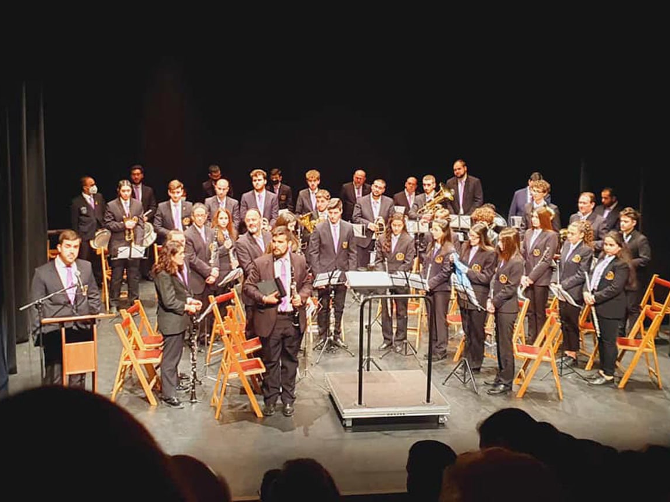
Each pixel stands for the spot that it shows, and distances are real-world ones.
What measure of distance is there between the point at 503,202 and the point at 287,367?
28.5ft

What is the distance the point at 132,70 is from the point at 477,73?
20.2 ft

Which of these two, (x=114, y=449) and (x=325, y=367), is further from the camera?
(x=325, y=367)

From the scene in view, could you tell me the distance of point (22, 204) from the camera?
9404 millimetres

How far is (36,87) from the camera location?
10.3 metres

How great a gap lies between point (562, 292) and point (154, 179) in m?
8.31

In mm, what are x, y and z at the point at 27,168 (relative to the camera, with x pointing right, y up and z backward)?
(-3978, 1075, -10210)

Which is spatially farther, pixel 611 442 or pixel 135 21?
pixel 135 21

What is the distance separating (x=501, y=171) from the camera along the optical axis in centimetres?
1496

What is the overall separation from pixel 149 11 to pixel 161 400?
7404mm

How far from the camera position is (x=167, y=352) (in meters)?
7.49

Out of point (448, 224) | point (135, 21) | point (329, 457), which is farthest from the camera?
point (135, 21)

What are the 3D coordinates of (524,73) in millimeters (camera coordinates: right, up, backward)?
(3368, 3161, -13996)

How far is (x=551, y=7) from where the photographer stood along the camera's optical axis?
1125 centimetres

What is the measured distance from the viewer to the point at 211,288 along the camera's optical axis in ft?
31.1

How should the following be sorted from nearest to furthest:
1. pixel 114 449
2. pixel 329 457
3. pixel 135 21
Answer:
pixel 114 449, pixel 329 457, pixel 135 21

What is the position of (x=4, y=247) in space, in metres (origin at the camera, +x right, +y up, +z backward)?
(-3.65, 0.04, -8.72)

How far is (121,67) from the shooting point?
1347cm

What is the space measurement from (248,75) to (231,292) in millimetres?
6988

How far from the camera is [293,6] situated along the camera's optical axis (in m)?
13.5

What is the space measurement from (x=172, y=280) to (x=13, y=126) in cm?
334

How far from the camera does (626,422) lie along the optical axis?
24.1ft
